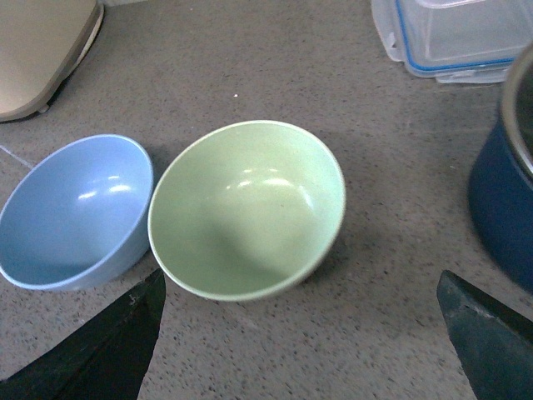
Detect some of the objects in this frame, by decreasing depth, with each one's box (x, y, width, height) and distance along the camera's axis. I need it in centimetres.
- beige appliance: [0, 0, 104, 122]; 40.5 cm
- blue bowl: [0, 134, 154, 156]; 30.1 cm
- green bowl: [148, 121, 198, 180]; 27.7 cm

